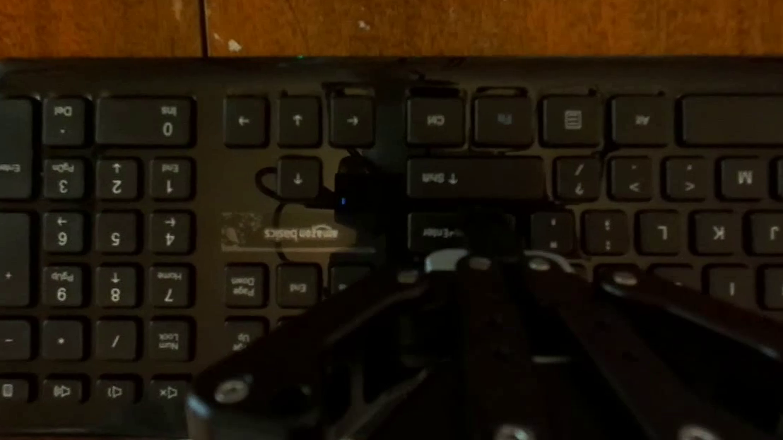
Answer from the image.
Question: How far would I have to move to get from the keyboard located at <198, 190> to the shift key located at <443, 177> in a straight line in cm? Answer in a sentence.
Answer: A string stretched from the keyboard located at <198, 190> to the shift key located at <443, 177> would measure 8.7 centimeters.

Question: Please tell me how long the shift key located at <443, 177> is. Report lengths in cm. Answer in a sentence.
Answer: Physically, the shift key located at <443, 177> is about 4.8 centimeters in length.

Question: Width of the shift key located at <443, 177> please. Report lengths in cm. Answer in a sentence.
Answer: Measured across, the shift key located at <443, 177> comes to 1.4 centimeters.

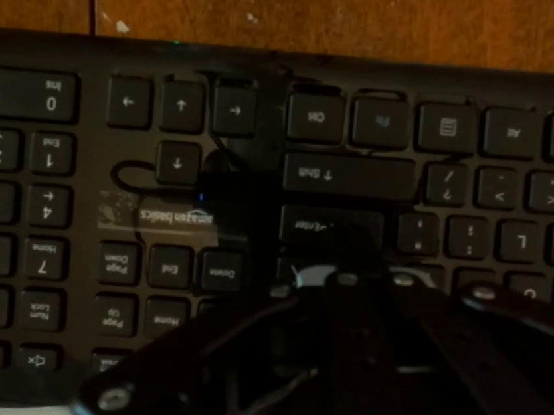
Question: How far would I have to move to get from the keyboard located at <97, 181> to the shift key located at <377, 178> in a straight line in cm? Answer in a sentence.
Answer: A string stretched from the keyboard located at <97, 181> to the shift key located at <377, 178> would measure 10.2 centimeters.

